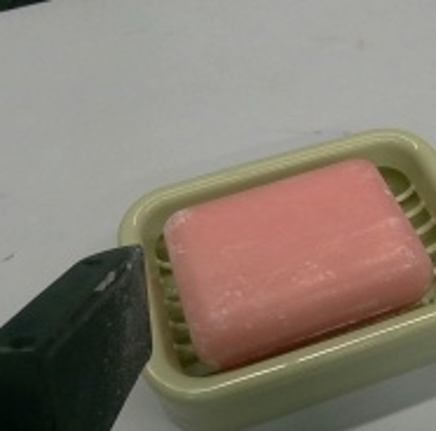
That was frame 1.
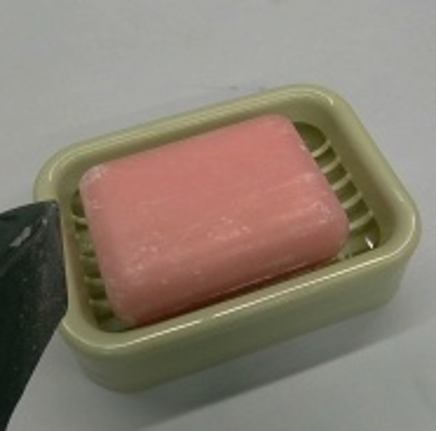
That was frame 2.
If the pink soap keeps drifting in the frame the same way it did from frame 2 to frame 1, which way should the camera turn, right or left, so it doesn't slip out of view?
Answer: Right
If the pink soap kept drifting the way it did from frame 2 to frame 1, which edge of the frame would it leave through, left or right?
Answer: Right
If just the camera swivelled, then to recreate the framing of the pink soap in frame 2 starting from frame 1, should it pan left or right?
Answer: Right
